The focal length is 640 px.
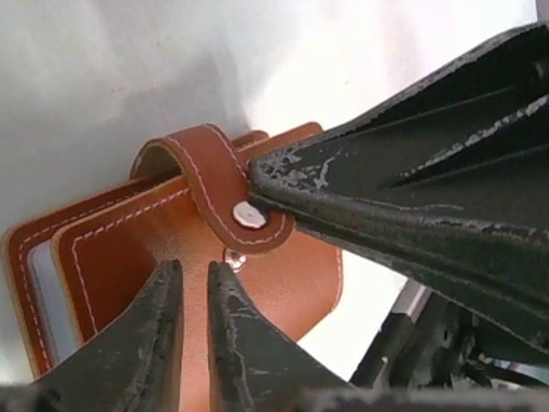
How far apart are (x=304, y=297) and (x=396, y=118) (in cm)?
6.5

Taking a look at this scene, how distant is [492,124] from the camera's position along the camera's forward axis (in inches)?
5.78

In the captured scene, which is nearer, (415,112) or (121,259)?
(121,259)

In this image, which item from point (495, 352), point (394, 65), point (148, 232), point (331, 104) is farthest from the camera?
point (495, 352)

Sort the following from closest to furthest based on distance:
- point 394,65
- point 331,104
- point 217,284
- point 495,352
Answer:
1. point 217,284
2. point 331,104
3. point 394,65
4. point 495,352

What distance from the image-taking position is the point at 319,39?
0.823 feet

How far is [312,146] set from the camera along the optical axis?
16.6cm

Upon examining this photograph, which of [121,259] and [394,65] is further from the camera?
[394,65]

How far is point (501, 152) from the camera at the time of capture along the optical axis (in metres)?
0.15

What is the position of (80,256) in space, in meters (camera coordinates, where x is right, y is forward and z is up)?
(-0.043, 0.135, -0.011)

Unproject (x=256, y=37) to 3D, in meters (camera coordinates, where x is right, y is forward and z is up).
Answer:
(-0.007, 0.217, 0.058)

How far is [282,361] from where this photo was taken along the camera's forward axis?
0.287 feet

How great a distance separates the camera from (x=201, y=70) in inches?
7.63

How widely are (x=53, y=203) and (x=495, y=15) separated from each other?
0.36 meters

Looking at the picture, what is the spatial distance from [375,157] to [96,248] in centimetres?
7.1

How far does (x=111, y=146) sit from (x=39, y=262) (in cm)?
3.8

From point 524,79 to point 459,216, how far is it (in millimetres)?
45

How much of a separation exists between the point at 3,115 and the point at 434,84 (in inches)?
4.08

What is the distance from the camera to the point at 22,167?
143 mm

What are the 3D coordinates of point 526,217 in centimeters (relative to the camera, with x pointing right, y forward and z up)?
(5.1, 13.8, -0.2)

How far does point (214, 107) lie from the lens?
0.656 ft

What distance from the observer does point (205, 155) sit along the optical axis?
16.1 centimetres

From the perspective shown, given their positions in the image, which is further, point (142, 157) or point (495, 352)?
point (495, 352)
